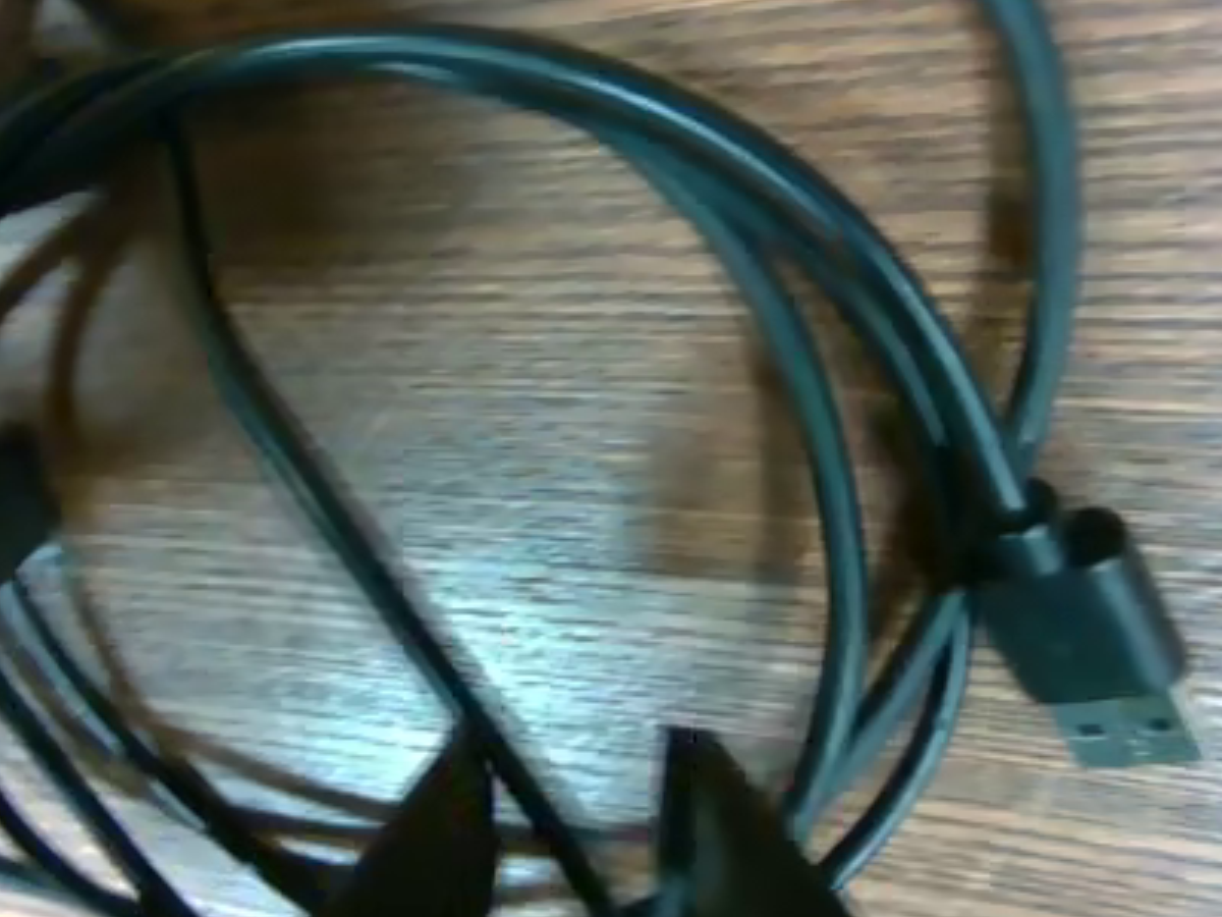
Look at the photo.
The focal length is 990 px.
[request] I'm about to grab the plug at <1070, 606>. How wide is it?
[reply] ~1.5 centimetres
